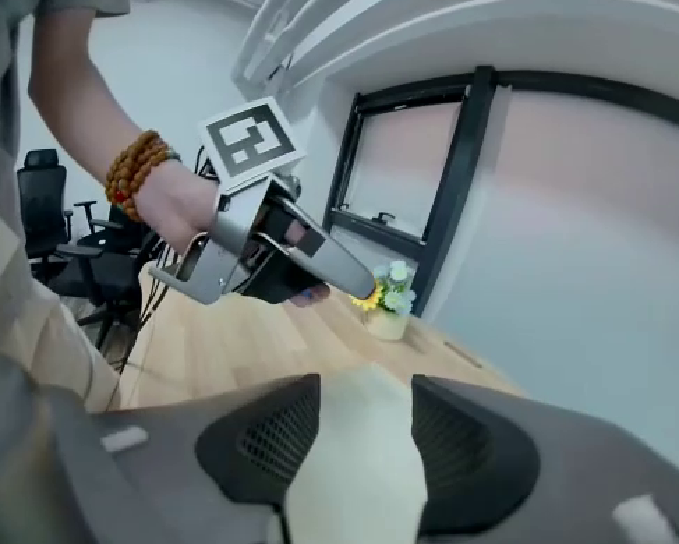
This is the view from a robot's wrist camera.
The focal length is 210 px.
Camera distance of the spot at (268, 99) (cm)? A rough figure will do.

14 centimetres or so.

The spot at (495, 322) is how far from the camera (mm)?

About 707 millimetres from the camera.

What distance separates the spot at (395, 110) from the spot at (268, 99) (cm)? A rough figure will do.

The distance is about 126 centimetres.

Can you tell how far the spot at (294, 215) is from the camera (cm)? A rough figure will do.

15 centimetres from the camera.

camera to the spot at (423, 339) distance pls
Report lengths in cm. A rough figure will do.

52 centimetres.

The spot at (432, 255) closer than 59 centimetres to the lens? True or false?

False.

